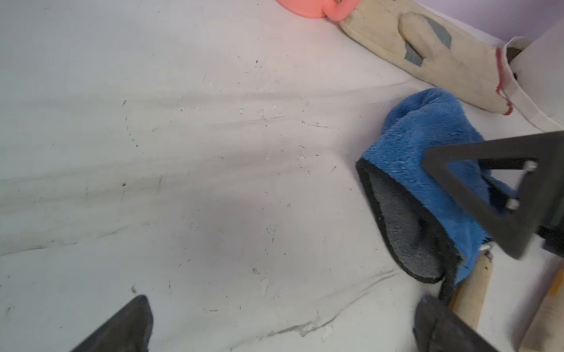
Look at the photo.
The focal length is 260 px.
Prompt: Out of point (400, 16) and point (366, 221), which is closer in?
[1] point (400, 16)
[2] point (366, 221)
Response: 2

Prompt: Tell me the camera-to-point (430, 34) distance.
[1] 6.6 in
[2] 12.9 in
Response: 2

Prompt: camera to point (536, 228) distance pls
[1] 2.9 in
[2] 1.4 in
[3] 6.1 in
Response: 3

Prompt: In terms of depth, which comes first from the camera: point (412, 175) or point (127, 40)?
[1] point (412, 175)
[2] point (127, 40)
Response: 1

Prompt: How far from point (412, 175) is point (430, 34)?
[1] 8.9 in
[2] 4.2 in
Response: 1

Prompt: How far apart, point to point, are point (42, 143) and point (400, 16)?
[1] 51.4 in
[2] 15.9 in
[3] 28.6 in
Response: 2

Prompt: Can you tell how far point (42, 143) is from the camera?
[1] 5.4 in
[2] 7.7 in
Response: 2

